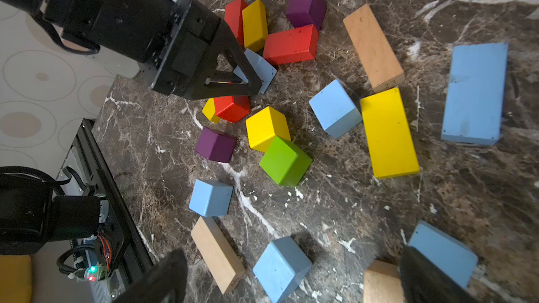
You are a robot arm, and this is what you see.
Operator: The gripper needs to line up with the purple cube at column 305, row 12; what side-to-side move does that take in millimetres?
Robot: right by 11 millimetres
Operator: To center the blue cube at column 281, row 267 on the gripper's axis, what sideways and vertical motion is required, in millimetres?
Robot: left by 9 millimetres, down by 70 millimetres
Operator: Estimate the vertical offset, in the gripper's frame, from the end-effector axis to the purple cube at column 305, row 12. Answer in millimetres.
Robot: up by 93 millimetres
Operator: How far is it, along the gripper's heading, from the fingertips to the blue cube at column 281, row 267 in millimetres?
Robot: 44 millimetres
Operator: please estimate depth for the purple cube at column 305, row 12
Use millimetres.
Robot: 213 millimetres
